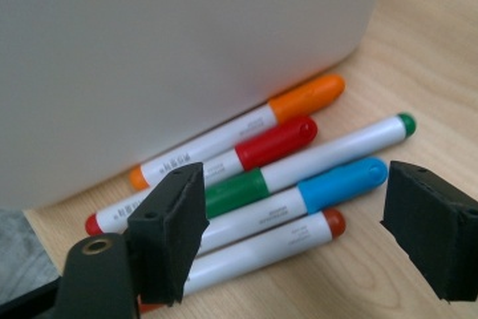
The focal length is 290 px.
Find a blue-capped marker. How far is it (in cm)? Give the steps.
Pixel: (356, 177)
Opposite edges: (284, 190), (295, 217)
Span in the image = sqrt((295 - 284)^2 + (217 - 190)^2) = 29 px
Physical span: about 1.4 cm
Depth = focal length * physical span / span in the image = 290 * 1.4 / 29 = 14.0 cm
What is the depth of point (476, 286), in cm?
7.0
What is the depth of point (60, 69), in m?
0.090
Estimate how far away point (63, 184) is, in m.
0.142
